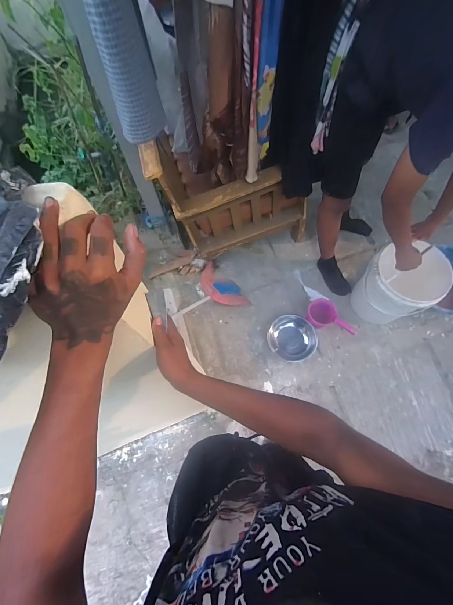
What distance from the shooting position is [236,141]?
93.6 cm

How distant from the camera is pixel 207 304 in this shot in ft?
4.972

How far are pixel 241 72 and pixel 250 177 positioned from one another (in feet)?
1.100

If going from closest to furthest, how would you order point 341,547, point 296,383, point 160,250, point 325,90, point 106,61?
point 341,547 < point 106,61 < point 325,90 < point 296,383 < point 160,250

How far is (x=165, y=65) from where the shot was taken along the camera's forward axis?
4.744 feet

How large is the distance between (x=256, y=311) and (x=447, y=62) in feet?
3.778

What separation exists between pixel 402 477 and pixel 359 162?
1114 mm

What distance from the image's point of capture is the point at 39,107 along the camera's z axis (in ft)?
3.814

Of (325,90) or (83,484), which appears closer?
(83,484)

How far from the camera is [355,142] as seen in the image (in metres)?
0.987

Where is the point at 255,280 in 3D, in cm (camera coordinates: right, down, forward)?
(17.4, -13.0, 161.1)

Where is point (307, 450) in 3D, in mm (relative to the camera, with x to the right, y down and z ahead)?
(121, 221, 404)

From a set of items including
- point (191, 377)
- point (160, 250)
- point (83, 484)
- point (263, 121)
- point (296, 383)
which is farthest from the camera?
point (160, 250)

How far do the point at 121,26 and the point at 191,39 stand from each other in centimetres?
30.5

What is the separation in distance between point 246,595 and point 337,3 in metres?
1.159

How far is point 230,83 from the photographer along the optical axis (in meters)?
0.788

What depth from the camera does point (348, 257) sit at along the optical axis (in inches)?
60.74

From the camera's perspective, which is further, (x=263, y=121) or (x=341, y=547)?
(x=263, y=121)

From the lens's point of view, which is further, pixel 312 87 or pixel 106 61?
pixel 312 87

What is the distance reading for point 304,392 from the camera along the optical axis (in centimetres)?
136.5

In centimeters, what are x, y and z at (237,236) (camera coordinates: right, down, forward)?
(6.2, -36.4, 150.2)

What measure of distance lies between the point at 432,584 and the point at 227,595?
14.9 cm

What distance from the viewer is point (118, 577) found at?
1.386 m
